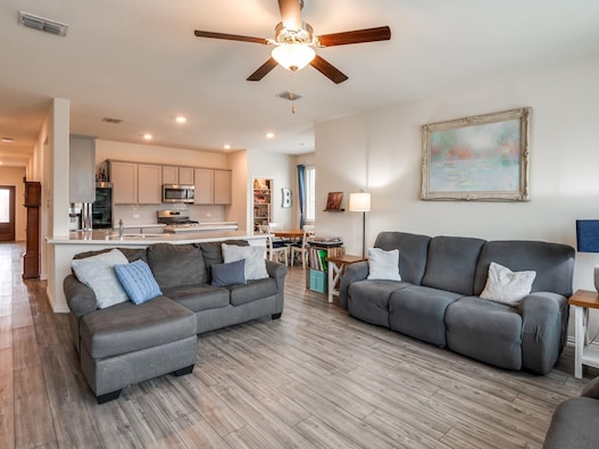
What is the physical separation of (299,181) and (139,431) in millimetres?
7373

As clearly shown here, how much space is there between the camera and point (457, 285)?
3647mm

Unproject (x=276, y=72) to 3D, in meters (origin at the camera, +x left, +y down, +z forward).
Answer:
(0.24, -1.64, 3.62)

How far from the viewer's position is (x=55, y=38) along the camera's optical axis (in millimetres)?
2901

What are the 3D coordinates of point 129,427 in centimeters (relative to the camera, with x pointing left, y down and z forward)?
(104, 125, 213)

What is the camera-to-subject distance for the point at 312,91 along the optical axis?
13.8 ft

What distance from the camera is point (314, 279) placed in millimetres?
5283

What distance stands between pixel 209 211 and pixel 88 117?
3.83m

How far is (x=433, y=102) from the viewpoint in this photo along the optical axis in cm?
423

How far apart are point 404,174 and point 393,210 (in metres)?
0.52

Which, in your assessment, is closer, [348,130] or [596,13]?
[596,13]

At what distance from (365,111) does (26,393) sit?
4.84 metres

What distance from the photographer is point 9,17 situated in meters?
2.59

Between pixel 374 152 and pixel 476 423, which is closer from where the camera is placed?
pixel 476 423

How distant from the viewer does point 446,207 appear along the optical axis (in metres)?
4.15

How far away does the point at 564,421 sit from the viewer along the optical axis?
1.35 m

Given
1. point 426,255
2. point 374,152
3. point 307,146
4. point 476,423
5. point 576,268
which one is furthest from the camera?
point 307,146

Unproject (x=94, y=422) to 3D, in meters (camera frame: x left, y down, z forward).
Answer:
(1.28, 1.24, 2.18)

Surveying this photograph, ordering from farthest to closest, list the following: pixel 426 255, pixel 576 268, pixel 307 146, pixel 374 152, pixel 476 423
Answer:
pixel 307 146, pixel 374 152, pixel 426 255, pixel 576 268, pixel 476 423

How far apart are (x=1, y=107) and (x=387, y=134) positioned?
5471 millimetres

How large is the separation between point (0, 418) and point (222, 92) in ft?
12.0

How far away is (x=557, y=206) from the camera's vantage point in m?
3.30
